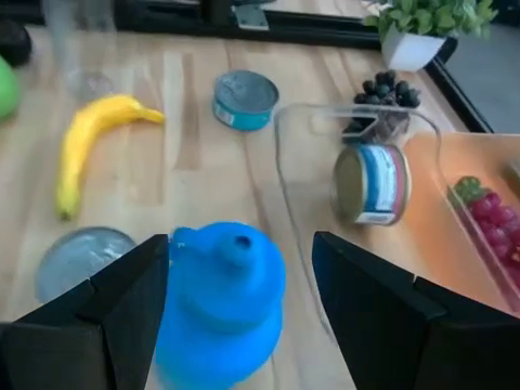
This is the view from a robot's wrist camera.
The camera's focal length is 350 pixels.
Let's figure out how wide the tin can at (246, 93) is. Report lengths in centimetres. 7.6
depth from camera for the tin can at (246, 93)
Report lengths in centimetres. 45.4
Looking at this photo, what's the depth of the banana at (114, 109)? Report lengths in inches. 16.2
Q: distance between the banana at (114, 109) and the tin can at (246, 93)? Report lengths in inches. 6.5
